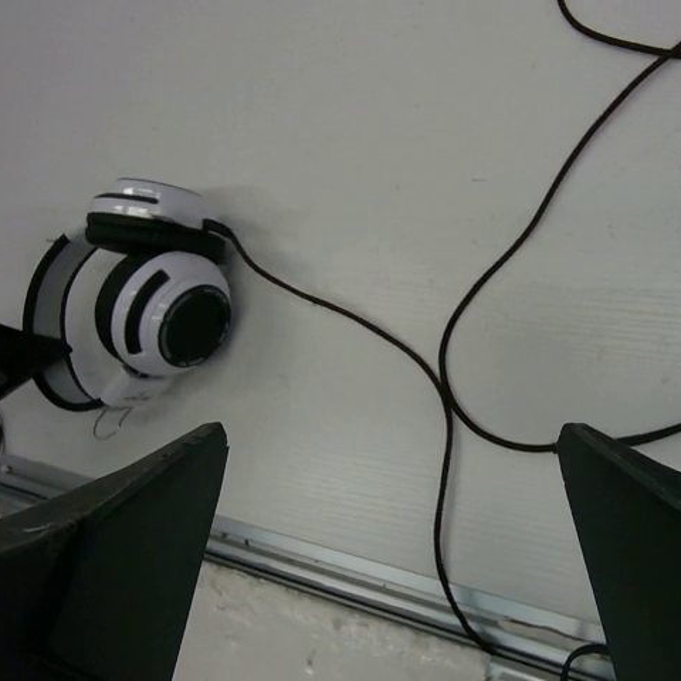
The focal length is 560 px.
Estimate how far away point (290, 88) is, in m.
0.46
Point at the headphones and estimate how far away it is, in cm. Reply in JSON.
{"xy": [161, 308], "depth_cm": 38.2}
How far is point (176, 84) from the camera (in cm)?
52.0
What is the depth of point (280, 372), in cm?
43.4
